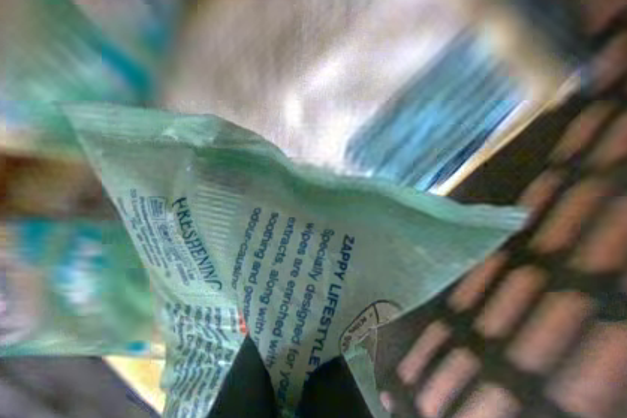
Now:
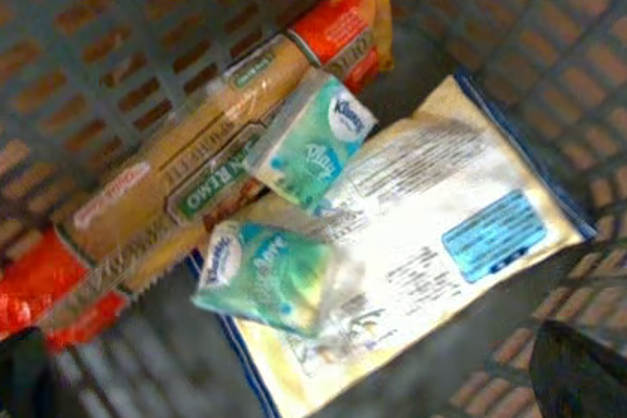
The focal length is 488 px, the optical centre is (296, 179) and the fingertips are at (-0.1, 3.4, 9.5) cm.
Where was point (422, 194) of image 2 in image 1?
[297, 75]
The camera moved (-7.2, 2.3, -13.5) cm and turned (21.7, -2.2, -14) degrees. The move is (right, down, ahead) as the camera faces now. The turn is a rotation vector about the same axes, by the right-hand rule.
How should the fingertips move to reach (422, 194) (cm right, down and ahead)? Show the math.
In image 1: (297, 75)
Lens distortion: small
Corrected for the turn = (297, 75) rotated by (-21.7, 2.2, 14) degrees = (318, 266)
Disparity in x = 318 − 422 = -104 px
Pixels from centre = 318 − 296 = 22 px
Depth = (focal length × move right − pixels from centre × move ahead) / disparity = (488 × (-7.2) − 22 × (-13.5)) / (-104) = (-3513.6 − (-297)) / (-104) = -3216.6 / (-104) = 30.9 cm
Right of the camera = (x − centre x) × depth / focal length = (422 − 296) × 30.9 / 488 = 8.0 cm
Down from the camera = (y − centre y) × depth / focal length = (194 − 179) × 30.9 / 488 = 0.9 cm
From the fingertips = (right, down, depth) − fingertips = (8.0, 0.9, 30.9) − (-0.1, 3.4, 9.5) = (8.1, -2.5, 21.4) cm
Between the fingers? no
